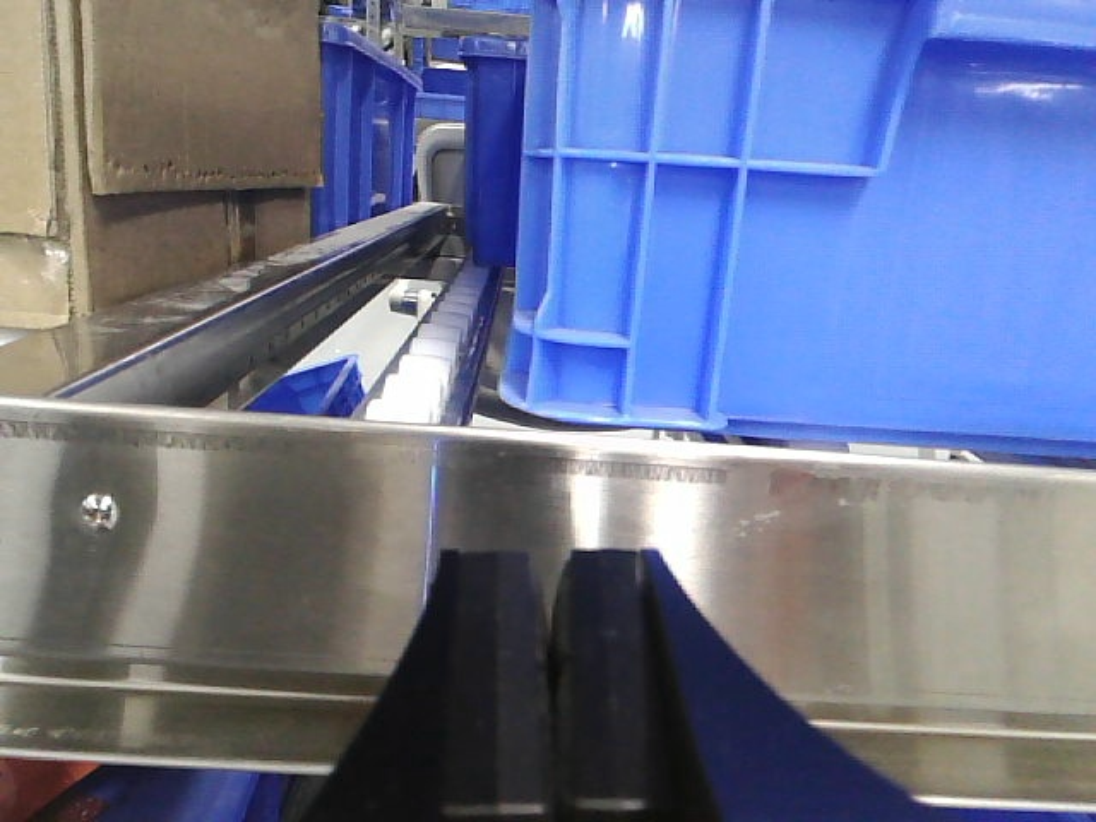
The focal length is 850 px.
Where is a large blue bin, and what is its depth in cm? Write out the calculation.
Location: (492, 107)
Opposite edges: (494, 38), (494, 264)
Span in the image = 264 − 38 = 226 px
Physical span ≈ 17.4 cm
Depth = focal length × physical span ÷ span in the image = 850 × 17.4 ÷ 226 = 65.4 cm
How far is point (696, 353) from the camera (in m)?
0.277
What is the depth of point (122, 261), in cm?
37.6
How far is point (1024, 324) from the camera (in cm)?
27.5
